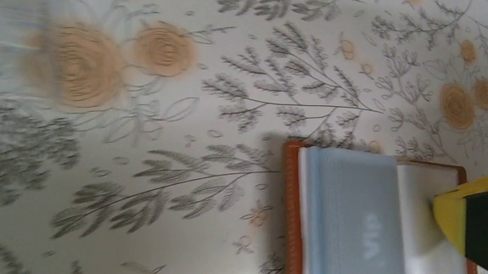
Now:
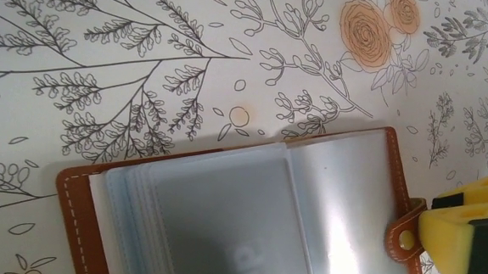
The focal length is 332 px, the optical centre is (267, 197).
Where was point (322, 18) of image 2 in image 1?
[428, 93]
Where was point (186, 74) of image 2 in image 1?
[348, 116]
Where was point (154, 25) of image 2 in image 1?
[335, 87]
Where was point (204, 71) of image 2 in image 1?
[358, 116]
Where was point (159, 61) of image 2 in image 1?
[335, 107]
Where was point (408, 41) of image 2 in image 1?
[486, 114]
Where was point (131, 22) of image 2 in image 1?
[324, 84]
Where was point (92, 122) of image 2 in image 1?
[300, 135]
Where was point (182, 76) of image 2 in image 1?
[346, 117]
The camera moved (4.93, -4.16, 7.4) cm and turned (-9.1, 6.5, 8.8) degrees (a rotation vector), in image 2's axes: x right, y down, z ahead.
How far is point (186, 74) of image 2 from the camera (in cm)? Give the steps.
Match in image 1: (348, 116)
Lens distortion: small
Without the rotation = (348, 116) rotated by (9.1, -6.5, -8.8) degrees = (295, 50)
Shift in x = 295 - 186 = 109 px
Pixels from centre = 295 - 267 = 28 px
Depth = (focal length * move right - pixels from centre * move ahead) / shift = (332 * 4.93 - 28 * 7.4) / 109 = (1636.76 - 207.2) / 109 = 1429.56 / 109 = 13.1 cm
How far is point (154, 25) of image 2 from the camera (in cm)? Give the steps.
Match in image 1: (335, 87)
Lens distortion: small
Without the rotation = (335, 87) rotated by (9.1, -6.5, -8.8) degrees = (277, 20)
Shift in x = 277 - 154 = 123 px
Pixels from centre = 277 - 267 = 10 px
Depth = (focal length * move right - pixels from centre * move ahead) / shift = (332 * 4.93 - 10 * 7.4) / 123 = (1636.76 - 74) / 123 = 1562.76 / 123 = 12.7 cm
